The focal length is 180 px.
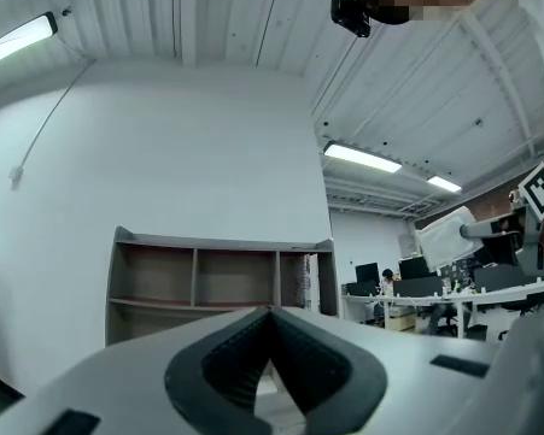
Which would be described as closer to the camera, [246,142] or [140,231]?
[140,231]

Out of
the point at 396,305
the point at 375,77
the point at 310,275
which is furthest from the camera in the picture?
the point at 396,305

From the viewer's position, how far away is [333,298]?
2.368 ft

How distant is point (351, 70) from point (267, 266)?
1.929m

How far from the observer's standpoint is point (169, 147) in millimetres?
860

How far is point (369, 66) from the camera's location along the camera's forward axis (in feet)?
4.399

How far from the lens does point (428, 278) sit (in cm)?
196.1

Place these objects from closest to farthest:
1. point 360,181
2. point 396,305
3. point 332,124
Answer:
point 332,124, point 396,305, point 360,181

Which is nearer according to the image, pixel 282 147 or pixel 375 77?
pixel 282 147

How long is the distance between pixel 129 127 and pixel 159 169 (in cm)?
39.7

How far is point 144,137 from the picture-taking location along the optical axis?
0.835 metres

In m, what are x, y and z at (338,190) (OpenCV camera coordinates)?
(1.431, -0.569, 3.783)

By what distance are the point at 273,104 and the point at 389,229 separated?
196.52 inches

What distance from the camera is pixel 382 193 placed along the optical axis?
140.50 inches

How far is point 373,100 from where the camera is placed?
67.53 inches

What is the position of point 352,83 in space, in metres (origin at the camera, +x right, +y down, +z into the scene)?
(0.845, -1.378, 1.542)

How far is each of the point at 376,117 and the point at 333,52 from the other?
3.486ft

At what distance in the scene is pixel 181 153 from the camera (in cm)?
86.8

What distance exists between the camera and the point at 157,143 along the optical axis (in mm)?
848

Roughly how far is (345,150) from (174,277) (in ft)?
6.529

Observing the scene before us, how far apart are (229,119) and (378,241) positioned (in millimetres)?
4809

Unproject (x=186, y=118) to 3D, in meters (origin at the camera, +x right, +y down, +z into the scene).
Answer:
(-0.515, -0.600, 0.953)

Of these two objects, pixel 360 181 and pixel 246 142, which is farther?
pixel 360 181
